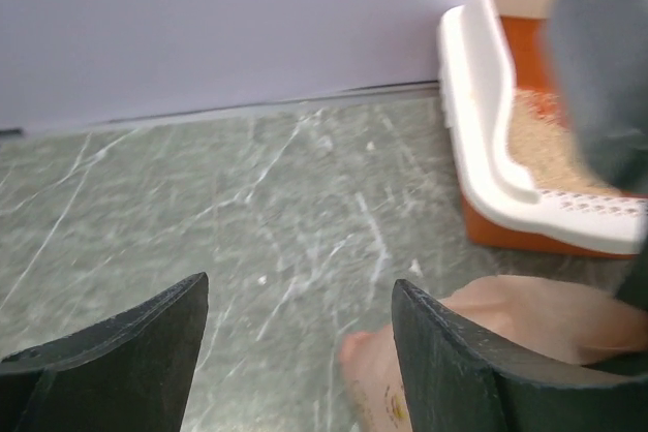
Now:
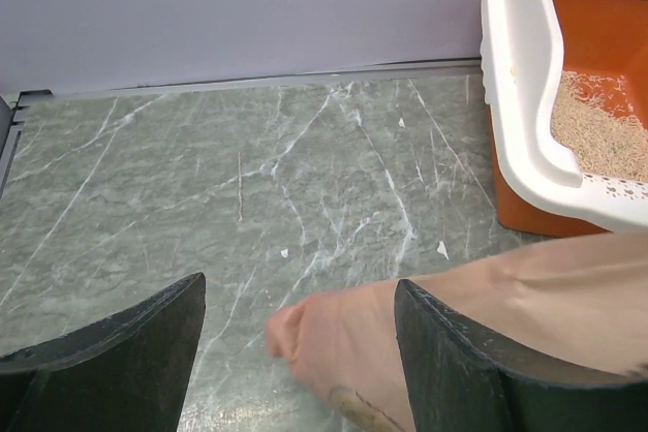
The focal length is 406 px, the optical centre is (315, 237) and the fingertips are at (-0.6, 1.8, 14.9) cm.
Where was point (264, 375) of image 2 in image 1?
[247, 403]
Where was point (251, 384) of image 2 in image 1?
[235, 414]
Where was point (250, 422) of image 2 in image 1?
out of view
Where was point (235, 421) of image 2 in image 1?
out of view
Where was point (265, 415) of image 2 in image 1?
out of view
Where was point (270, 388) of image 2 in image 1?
[253, 416]
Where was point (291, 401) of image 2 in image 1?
[275, 428]
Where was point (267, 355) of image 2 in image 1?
[249, 382]
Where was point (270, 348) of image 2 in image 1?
[252, 376]
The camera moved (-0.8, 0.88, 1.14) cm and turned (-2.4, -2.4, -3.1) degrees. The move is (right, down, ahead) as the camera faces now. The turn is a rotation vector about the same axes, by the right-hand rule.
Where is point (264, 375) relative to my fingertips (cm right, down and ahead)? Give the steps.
Match in image 1: (247, 403)
Lens distortion: small
With the camera's turn undone = (247, 403) rotated by (2.4, 2.4, 3.1) degrees = (257, 379)
Disparity in x = 257 - 264 = -7 px, too small to triangulate
Estimated depth ≈ 38.1 cm
Right of the camera ≈ -4.9 cm
Down from the camera ≈ 13.1 cm
Offset = (right, down, depth) - fingertips = (-4.9, 13.1, 38.1) - (-0.6, 1.8, 14.9) = (-4.3, 11.3, 23.2) cm
Between the fingers? no
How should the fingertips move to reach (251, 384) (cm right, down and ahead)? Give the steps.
Match in image 1: (235, 414)
Lens distortion: small
With the camera's turn undone = (235, 414) rotated by (2.4, 2.4, 3.1) degrees = (245, 389)
Disparity in x = 245 - 251 = -6 px, too small to triangulate
Estimated depth ≈ 37.7 cm
Right of the camera ≈ -6.0 cm
Down from the camera ≈ 13.8 cm
Offset = (right, down, depth) - fingertips = (-6.0, 13.8, 37.7) - (-0.6, 1.8, 14.9) = (-5.4, 12.0, 22.8) cm
Between the fingers? no
